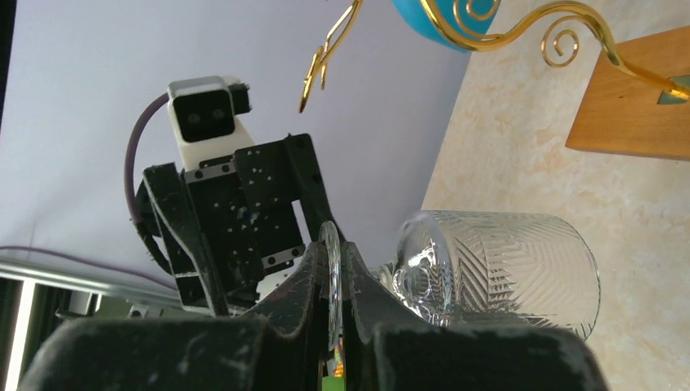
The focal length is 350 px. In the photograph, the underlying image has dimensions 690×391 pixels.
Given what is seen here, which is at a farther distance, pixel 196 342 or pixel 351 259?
pixel 351 259

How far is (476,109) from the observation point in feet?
2.293

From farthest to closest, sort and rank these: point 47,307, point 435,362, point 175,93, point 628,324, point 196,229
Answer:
point 47,307 > point 628,324 > point 175,93 > point 196,229 > point 435,362

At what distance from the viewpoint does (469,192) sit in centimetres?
64.6

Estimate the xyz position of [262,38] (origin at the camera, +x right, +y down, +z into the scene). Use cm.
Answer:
(-18.1, -34.7, 76.5)

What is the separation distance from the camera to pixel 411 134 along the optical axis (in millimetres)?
855

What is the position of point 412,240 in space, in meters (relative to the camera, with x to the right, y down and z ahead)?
(0.031, 0.020, 0.165)

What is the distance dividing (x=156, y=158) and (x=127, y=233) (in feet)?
0.634

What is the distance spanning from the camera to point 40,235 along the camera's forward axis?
791 mm

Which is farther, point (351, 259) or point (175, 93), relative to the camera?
point (175, 93)

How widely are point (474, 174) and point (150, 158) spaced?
0.692m

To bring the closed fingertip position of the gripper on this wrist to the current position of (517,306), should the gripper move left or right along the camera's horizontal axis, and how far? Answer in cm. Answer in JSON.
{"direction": "right", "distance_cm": 7.1}

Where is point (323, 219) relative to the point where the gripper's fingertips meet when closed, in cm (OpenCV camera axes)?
(-1.1, -0.6, 8.7)

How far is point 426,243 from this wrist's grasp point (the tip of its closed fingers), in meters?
0.040

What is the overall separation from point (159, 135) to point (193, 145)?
0.591 meters

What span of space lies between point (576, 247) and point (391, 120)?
0.719m

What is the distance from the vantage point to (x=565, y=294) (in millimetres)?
140

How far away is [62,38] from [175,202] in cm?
75.2

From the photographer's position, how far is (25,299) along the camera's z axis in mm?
2686

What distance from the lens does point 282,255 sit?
0.892 ft

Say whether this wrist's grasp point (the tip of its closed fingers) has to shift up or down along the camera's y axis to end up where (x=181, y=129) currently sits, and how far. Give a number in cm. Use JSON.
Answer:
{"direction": "up", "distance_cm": 7.2}

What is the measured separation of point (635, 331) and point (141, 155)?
2.903 feet

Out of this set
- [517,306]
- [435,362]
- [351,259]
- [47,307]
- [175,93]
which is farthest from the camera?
[47,307]

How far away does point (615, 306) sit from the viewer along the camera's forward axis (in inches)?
13.33

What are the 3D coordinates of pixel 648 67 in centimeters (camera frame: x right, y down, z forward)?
(30.2, -13.0, 34.6)

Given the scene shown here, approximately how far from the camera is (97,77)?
2.424 ft

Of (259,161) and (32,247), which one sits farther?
(32,247)
